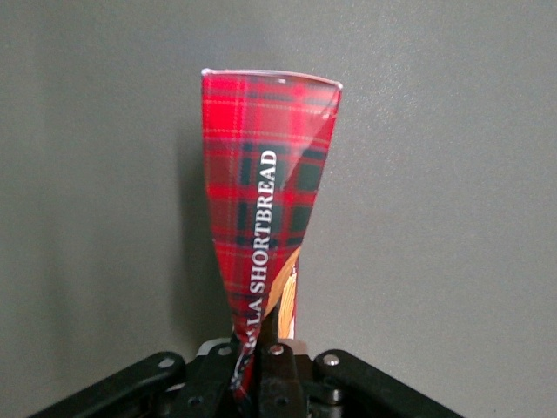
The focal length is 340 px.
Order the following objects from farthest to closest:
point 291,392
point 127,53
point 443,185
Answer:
1. point 443,185
2. point 127,53
3. point 291,392

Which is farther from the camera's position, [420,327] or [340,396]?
[420,327]

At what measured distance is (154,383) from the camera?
10.0 centimetres

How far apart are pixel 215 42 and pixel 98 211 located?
0.120 metres

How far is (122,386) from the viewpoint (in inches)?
3.82

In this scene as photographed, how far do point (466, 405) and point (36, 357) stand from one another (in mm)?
286

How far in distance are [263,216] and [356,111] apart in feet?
0.401

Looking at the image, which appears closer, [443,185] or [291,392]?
[291,392]

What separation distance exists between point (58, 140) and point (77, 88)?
0.032 meters

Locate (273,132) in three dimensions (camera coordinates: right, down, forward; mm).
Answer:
(-2, -25, 104)

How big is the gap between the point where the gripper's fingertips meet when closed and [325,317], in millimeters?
69

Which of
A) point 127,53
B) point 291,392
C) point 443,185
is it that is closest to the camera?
point 291,392

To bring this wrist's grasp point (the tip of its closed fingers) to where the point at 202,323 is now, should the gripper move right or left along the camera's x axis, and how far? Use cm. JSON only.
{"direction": "left", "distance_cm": 3.8}

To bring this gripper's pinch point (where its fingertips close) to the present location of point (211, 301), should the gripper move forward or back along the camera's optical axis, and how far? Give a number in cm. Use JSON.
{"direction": "forward", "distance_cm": 4.8}

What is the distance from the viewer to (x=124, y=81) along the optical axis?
191 millimetres

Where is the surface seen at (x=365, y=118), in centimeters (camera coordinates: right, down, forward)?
(5.1, -5.7, 20.2)

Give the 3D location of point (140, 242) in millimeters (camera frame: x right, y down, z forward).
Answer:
(-85, 18, 204)

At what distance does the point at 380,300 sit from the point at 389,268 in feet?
0.072

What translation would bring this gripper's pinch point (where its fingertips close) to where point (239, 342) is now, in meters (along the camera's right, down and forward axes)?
(-0.003, -0.006, -0.044)

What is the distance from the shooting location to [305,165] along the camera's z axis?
108 millimetres

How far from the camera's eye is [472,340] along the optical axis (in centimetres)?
22.6

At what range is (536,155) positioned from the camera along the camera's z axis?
21.1cm

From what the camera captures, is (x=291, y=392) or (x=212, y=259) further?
(x=212, y=259)

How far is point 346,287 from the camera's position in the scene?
0.216 meters

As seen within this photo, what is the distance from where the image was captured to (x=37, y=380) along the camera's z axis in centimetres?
21.2

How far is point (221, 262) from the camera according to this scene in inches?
4.50

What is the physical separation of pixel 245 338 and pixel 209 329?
0.106 metres
